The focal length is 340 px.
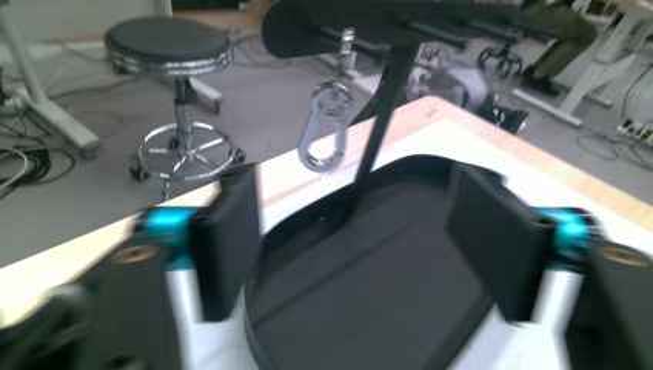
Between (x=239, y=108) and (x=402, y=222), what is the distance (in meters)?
1.494

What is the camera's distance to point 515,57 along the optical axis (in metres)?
2.889

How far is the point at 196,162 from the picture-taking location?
48.46 inches

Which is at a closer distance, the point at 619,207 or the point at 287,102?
the point at 619,207

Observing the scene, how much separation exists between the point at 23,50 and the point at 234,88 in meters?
0.859

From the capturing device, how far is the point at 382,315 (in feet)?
0.825

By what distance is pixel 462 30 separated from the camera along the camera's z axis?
223 millimetres

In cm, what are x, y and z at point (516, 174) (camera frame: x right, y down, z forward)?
(24.9, -1.3, 43.7)

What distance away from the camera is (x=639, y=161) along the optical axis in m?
2.045

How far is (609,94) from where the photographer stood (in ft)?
9.265

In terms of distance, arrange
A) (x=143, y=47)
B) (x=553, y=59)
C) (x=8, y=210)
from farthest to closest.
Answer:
(x=553, y=59), (x=8, y=210), (x=143, y=47)

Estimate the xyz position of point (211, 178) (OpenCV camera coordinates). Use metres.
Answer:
(-0.416, -0.026, 1.210)

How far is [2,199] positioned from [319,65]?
1783mm

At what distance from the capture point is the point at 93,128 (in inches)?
53.09

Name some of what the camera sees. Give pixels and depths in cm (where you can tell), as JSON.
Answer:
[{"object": "crossbar", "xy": [370, 23], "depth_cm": 16.9}, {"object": "silver clip", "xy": [325, 128]}]

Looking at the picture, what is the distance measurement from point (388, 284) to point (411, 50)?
0.590 ft

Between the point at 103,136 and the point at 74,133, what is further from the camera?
the point at 103,136

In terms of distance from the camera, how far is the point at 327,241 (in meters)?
0.296
